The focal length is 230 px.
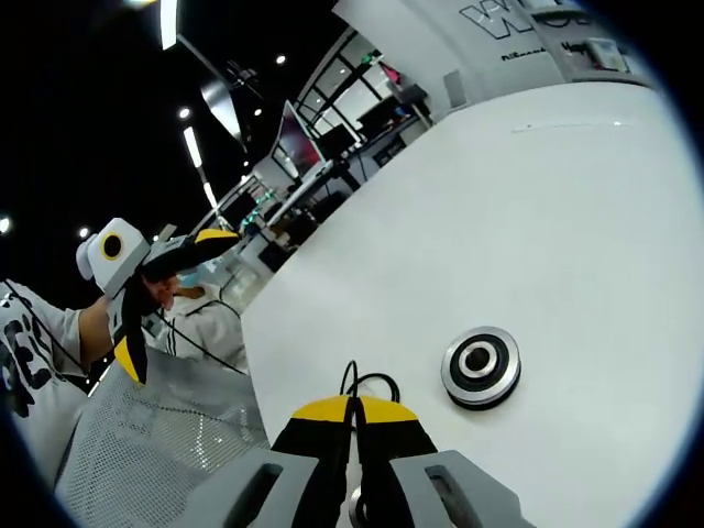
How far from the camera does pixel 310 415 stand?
0.258ft

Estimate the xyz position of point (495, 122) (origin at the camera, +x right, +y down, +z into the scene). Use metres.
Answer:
(0.335, -0.373, 0.382)

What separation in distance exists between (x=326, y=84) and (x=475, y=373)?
4.42 m

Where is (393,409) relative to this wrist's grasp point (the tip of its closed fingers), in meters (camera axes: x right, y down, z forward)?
(0.012, -0.008, -0.041)

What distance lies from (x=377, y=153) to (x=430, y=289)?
1.99 metres

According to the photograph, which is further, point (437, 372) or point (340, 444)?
point (437, 372)

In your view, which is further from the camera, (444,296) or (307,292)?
(307,292)

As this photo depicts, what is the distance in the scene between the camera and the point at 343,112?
10.870 ft

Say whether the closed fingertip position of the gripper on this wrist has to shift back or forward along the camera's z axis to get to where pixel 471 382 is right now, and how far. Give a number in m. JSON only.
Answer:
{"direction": "back", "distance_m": 0.034}

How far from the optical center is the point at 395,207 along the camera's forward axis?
14.27 inches

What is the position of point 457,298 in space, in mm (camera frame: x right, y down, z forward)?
(74, 14, 157)

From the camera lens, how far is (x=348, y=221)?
0.47m

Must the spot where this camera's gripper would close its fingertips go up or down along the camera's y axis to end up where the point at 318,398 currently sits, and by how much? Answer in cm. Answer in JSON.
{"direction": "down", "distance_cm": 3.6}

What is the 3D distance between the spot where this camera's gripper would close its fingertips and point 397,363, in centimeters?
3.7

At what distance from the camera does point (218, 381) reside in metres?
0.26

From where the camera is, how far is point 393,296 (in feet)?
0.68

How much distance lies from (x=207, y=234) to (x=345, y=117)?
13.942ft

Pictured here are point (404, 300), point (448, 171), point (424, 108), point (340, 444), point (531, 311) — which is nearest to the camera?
point (340, 444)

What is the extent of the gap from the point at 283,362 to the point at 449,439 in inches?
8.00

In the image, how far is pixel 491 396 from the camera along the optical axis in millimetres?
81

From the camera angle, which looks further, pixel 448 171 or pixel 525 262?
pixel 448 171

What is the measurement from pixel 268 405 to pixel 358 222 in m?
0.34

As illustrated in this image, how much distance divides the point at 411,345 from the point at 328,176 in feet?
2.10

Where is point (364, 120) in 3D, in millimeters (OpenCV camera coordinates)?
(136, -2125, 2580)

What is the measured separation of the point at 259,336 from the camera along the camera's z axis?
353 millimetres

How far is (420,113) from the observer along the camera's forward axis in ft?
5.99

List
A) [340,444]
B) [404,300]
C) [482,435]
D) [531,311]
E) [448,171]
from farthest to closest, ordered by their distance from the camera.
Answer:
[448,171] → [404,300] → [531,311] → [482,435] → [340,444]
